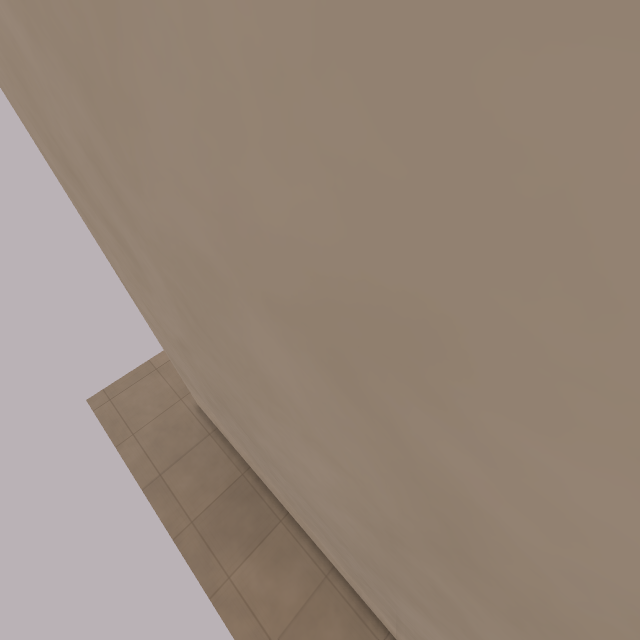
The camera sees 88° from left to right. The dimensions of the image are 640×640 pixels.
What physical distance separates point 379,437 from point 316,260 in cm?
19.1

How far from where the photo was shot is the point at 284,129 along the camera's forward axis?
182mm

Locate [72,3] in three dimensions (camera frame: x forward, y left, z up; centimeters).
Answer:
(27.6, 20.6, 26.3)

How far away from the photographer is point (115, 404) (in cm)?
196.1

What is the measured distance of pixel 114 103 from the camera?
331mm

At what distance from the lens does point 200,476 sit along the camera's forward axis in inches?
67.18

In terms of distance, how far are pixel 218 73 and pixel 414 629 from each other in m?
1.171

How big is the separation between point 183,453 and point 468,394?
1.906 metres

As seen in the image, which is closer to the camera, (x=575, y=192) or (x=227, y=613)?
(x=575, y=192)

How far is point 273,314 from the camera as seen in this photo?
0.342 meters

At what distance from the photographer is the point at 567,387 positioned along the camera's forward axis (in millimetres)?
146

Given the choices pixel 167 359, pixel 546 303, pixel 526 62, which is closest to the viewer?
pixel 526 62

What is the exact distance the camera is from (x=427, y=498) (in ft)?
1.060

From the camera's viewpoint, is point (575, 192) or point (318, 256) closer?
point (575, 192)

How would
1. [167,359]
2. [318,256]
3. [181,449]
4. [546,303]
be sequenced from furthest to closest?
[167,359] → [181,449] → [318,256] → [546,303]

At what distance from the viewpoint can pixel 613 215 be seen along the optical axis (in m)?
0.102

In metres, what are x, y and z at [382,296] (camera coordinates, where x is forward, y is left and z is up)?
(0.201, -0.038, 0.014)

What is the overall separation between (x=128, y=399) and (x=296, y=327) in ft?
6.754

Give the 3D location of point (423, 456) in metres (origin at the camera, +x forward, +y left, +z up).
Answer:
(0.280, -0.087, -0.115)

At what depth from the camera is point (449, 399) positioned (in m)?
0.211

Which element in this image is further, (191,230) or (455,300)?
(191,230)

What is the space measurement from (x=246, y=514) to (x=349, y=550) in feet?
2.937
